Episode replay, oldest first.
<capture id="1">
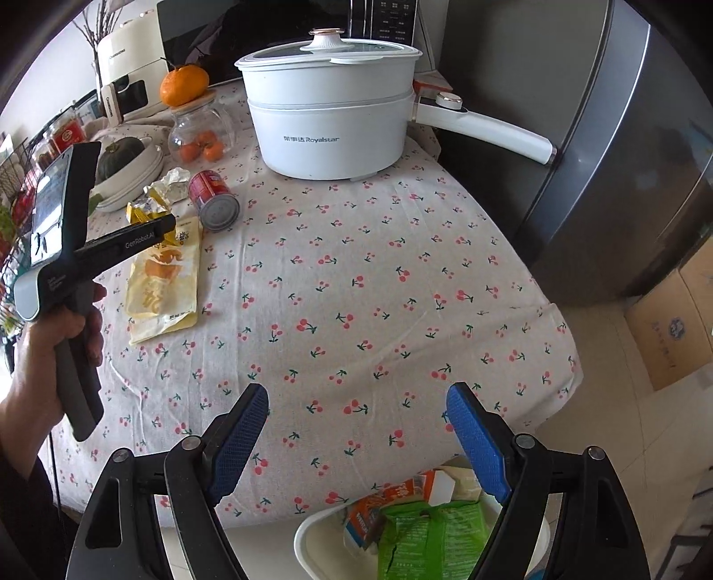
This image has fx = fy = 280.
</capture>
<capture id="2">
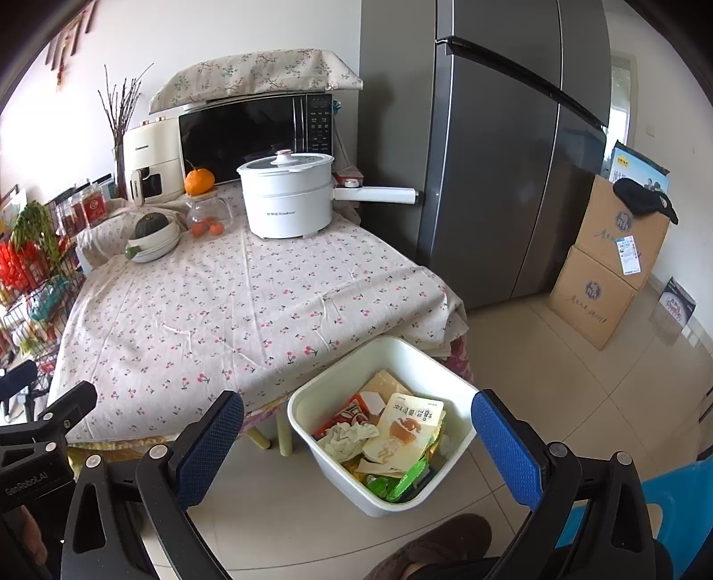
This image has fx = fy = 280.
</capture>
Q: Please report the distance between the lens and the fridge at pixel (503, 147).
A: The fridge at pixel (503, 147) sits about 51.6 centimetres away.
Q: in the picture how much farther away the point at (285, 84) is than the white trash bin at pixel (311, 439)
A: 20.3 centimetres, approximately.
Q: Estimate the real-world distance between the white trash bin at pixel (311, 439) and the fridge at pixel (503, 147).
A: About 72.9 centimetres apart.
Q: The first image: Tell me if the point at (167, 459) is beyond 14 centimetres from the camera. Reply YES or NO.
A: NO
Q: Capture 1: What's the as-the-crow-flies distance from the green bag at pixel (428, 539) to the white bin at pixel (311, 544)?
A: 14.7 centimetres or so.
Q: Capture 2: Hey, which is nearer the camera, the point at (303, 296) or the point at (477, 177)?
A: The point at (303, 296), it seems.
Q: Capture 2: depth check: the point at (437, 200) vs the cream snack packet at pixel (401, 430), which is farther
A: The point at (437, 200) lies farther out.
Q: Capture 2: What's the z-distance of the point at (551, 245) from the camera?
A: Around 81.4 centimetres.
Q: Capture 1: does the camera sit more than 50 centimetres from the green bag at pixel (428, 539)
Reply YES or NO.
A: NO
